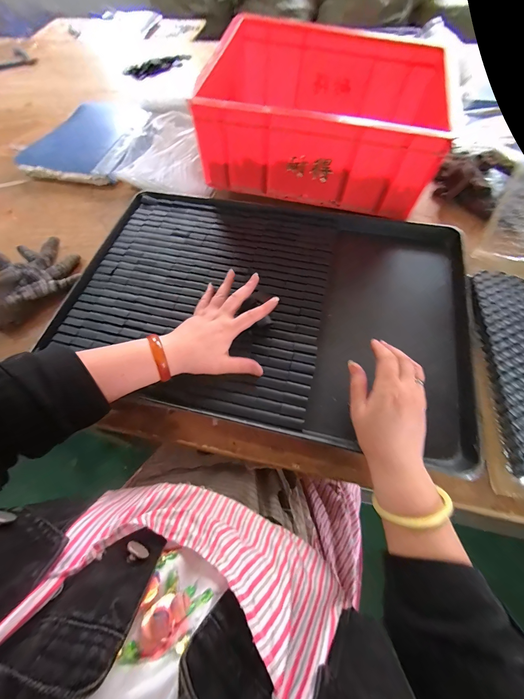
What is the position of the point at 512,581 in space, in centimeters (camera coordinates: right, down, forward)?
(118.7, 109.9, 136.8)

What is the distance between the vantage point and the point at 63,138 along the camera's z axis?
0.705 meters

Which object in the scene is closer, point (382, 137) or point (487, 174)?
point (382, 137)

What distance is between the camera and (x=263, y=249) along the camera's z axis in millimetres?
497

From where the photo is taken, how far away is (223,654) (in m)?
0.162

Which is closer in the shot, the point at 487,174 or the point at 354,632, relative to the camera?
the point at 354,632

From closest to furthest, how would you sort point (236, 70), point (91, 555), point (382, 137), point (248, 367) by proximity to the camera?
point (91, 555) → point (248, 367) → point (382, 137) → point (236, 70)

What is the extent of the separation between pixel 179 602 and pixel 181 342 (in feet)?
0.827

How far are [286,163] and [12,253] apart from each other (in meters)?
0.547

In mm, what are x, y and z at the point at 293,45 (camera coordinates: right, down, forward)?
(60, -577, 550)

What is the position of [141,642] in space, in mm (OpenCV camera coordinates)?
(-74, 181, 179)

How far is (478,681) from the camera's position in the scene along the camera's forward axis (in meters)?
0.198

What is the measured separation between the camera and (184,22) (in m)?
1.216

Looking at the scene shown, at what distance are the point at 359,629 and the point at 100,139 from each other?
0.985m

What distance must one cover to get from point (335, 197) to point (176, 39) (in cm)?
130.5

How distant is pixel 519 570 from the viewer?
4.532ft

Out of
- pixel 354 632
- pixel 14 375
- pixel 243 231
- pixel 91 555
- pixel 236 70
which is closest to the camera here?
pixel 91 555

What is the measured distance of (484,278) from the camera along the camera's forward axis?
0.432 metres

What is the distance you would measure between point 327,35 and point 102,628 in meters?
0.840

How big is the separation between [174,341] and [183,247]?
0.723 feet

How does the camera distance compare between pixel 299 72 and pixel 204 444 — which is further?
pixel 299 72

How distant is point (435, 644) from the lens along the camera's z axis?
223 millimetres

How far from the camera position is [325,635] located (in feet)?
0.694
